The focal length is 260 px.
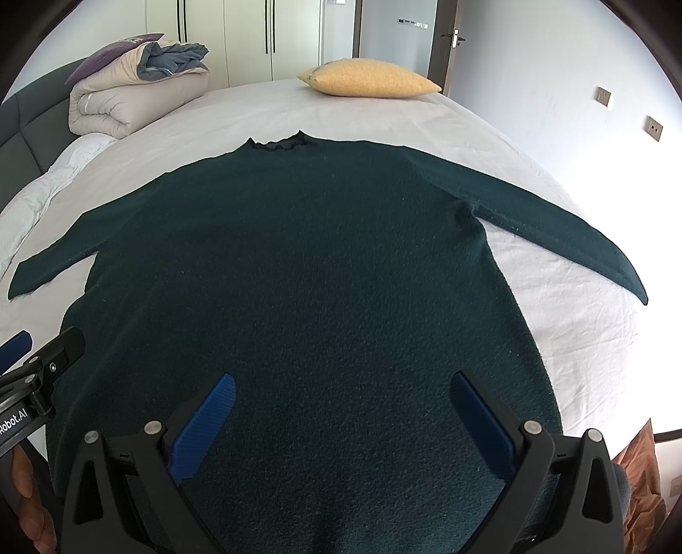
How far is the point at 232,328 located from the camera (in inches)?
7.37

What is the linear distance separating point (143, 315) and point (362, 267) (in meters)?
0.21

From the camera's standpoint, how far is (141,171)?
435 mm

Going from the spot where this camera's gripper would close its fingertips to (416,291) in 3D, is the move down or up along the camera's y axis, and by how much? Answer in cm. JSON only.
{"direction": "up", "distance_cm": 3.6}

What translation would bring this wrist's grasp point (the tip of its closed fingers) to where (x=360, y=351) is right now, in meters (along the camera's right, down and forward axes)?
(0.014, 0.007, 0.055)

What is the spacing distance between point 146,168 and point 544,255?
2.572 ft

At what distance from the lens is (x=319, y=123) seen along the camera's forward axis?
506mm

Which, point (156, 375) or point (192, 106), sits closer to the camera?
point (156, 375)

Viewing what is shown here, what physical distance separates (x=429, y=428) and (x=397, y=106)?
2.563ft

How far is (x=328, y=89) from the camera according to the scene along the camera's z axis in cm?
63.0

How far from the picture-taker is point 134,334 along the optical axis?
17.7 centimetres

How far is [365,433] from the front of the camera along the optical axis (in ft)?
0.50

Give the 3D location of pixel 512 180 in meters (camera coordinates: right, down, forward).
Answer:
(0.302, -0.192, 0.353)

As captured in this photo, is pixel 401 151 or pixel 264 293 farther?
pixel 401 151

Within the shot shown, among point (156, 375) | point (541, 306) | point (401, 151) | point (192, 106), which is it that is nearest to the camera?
point (156, 375)

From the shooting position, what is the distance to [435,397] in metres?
0.17

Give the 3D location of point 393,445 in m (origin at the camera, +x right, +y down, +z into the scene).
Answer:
(0.035, 0.100, 0.147)

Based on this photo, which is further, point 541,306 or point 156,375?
point 541,306

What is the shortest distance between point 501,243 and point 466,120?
51.8 cm

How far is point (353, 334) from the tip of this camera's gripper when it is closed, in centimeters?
6.3

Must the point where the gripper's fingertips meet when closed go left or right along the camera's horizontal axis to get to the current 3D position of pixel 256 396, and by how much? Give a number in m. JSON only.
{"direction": "left", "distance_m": 0.057}

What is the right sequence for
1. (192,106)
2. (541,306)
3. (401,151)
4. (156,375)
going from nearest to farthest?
(156,375), (541,306), (401,151), (192,106)

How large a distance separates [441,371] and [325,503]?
123mm

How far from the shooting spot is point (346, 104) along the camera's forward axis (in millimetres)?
618

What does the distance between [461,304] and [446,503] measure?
162 mm

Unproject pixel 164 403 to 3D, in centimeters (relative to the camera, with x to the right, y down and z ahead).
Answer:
(-12.8, 8.2, 14.7)

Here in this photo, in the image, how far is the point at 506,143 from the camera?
460 mm
